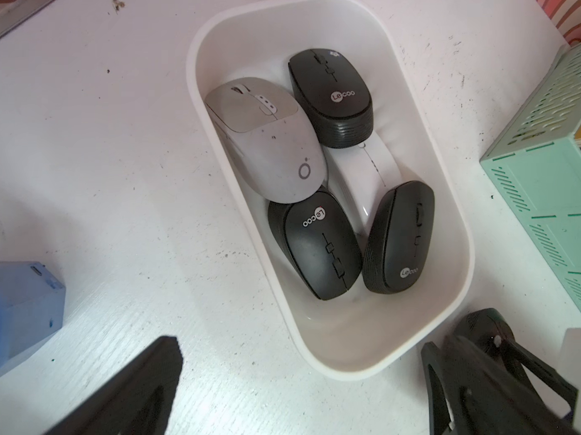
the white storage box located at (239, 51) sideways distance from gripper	0.055 meters left
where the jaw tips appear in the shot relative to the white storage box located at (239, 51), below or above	below
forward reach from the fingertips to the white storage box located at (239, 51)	0.183 meters
